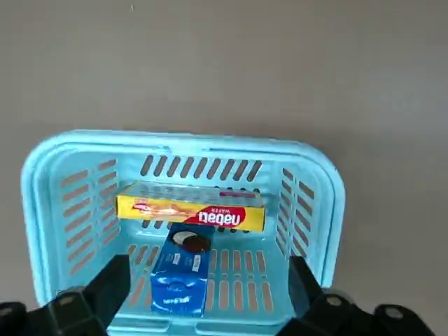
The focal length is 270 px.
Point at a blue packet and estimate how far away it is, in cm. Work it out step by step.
Pixel: (178, 273)
Opposite edges: (155, 266), (208, 272)
Apparent size = sqrt((208 - 155)**2 + (272 - 266)**2) = 53 px
Real size ~ 6.0 cm
Distance from the camera = focal length * real size / apparent size = 270 * 6.0 / 53 = 30.6 cm
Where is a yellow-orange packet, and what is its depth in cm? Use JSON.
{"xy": [190, 208], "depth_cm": 35.6}
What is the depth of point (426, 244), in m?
0.474
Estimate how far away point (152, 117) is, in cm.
42.8
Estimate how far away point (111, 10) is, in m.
0.392
